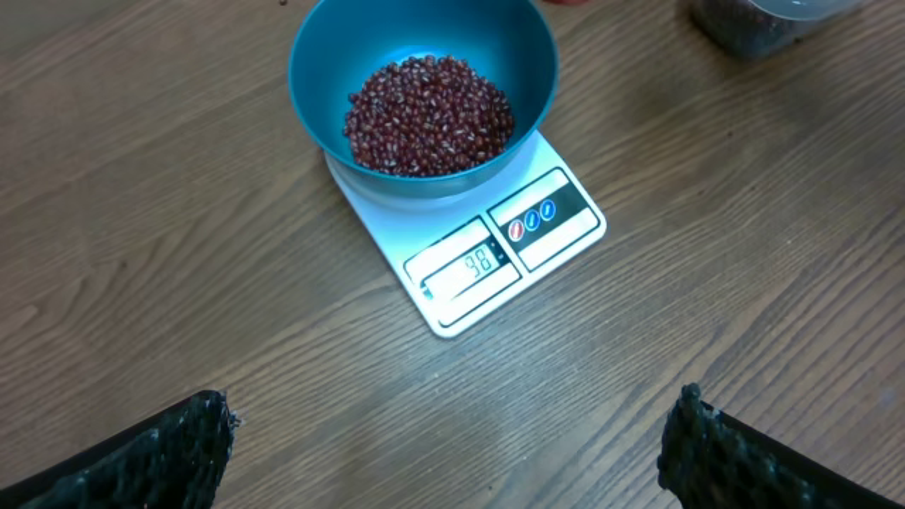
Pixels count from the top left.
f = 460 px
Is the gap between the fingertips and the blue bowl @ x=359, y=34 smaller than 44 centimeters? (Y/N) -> Y
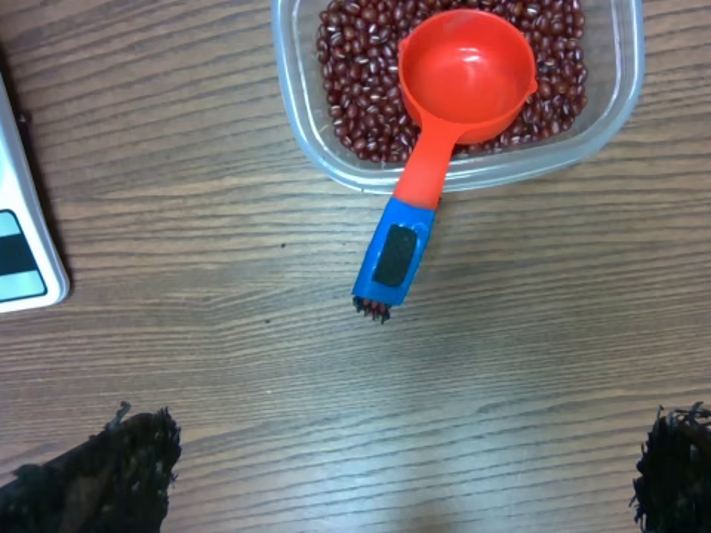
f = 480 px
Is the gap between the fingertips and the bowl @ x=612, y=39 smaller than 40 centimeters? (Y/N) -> Y
